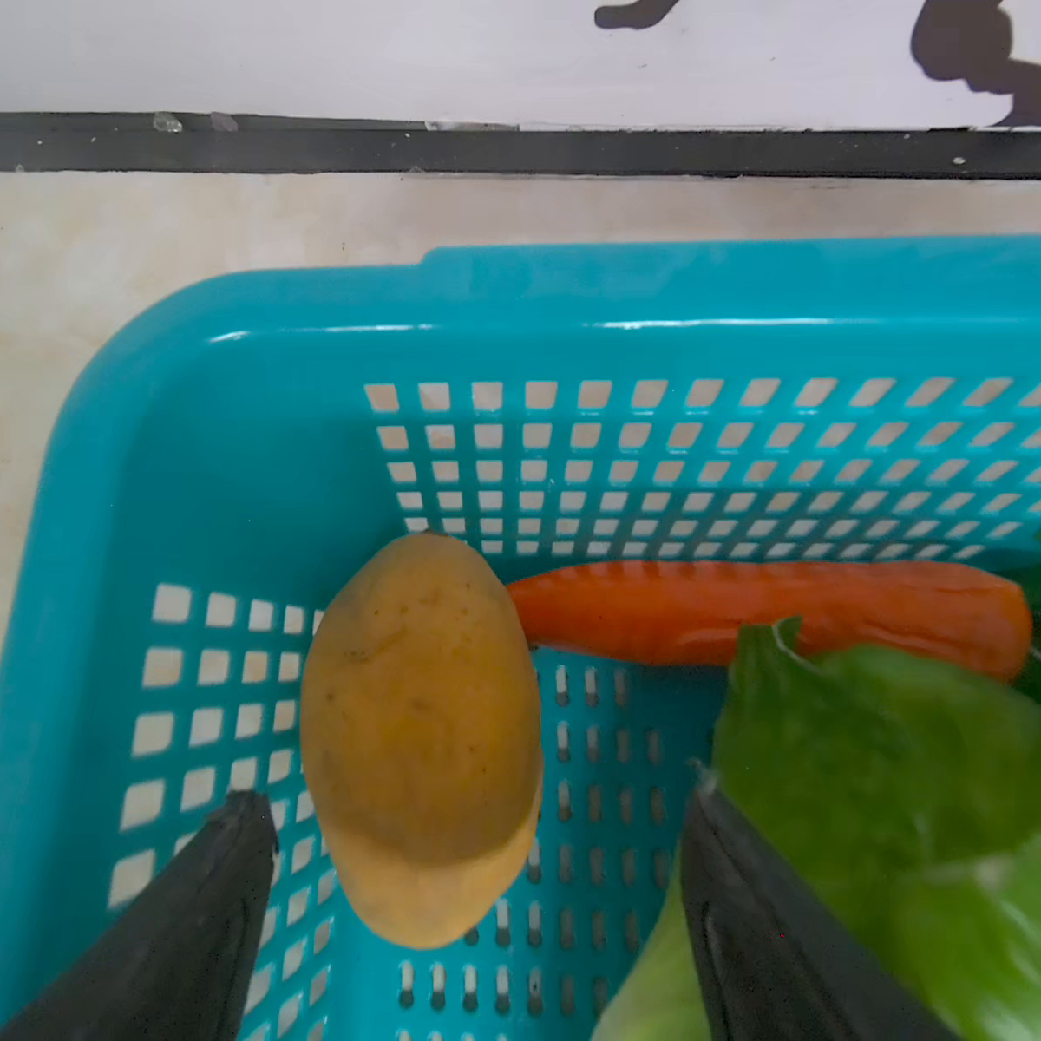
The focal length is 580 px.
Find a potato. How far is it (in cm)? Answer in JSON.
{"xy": [422, 699], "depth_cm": 12.5}
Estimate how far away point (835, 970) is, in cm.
6.1
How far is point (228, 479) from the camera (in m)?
0.12
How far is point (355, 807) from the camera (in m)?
0.13
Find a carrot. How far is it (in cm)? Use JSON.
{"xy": [653, 612], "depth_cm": 16.2}
